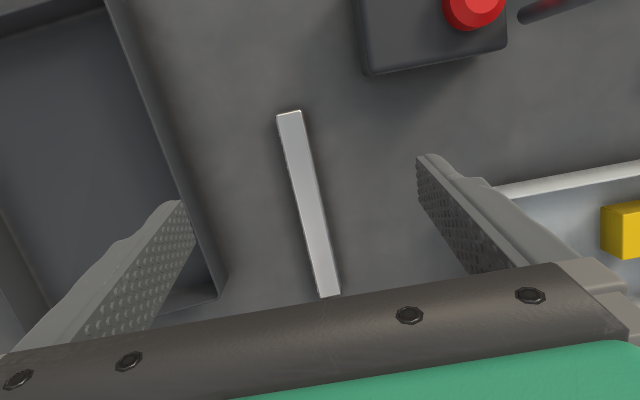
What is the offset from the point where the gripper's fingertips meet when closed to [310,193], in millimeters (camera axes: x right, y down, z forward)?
(-2, -8, 239)

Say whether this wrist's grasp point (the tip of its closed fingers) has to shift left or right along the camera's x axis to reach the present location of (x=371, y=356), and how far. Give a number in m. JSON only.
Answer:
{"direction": "right", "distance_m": 0.017}

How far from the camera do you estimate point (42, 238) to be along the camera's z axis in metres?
0.443

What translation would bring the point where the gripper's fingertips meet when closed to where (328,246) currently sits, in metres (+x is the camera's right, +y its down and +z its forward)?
(0.018, 0.052, 0.255)

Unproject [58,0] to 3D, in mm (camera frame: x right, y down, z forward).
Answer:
(-232, -177, 344)

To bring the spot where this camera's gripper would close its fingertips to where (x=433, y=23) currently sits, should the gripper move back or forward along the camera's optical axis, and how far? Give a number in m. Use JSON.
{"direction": "forward", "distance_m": 0.161}

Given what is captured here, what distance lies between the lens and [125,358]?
0.070m

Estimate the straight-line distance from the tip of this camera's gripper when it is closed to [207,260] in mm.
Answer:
255

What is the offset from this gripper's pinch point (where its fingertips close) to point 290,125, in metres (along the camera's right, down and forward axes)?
(-0.022, -0.078, 0.220)

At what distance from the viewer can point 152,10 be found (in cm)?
39.1

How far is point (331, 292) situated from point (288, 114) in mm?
210

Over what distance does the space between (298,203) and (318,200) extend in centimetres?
2.2

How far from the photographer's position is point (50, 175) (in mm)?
425

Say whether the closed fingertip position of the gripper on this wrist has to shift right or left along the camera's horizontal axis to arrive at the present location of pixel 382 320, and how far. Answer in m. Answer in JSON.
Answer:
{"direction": "right", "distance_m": 0.019}

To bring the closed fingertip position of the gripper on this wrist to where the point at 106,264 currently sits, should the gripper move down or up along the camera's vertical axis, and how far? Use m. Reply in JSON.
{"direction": "down", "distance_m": 0.021}

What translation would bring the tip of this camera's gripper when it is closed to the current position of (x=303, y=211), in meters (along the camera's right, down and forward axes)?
(-0.010, 0.012, 0.244)

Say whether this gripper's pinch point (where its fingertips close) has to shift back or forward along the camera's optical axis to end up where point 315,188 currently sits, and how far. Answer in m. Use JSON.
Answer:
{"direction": "forward", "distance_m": 0.238}

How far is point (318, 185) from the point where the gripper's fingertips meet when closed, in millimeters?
240

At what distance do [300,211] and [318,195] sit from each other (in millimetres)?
27

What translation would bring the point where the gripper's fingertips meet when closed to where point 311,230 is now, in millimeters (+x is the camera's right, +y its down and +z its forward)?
(-1, 34, 250)
